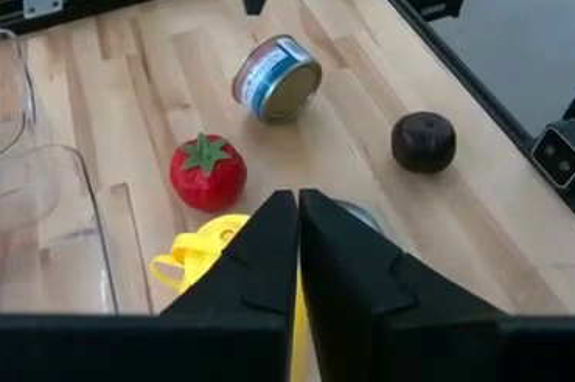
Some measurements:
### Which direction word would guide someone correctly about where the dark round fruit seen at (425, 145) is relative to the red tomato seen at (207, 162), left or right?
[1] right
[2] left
1

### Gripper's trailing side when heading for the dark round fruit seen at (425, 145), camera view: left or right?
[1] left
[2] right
1

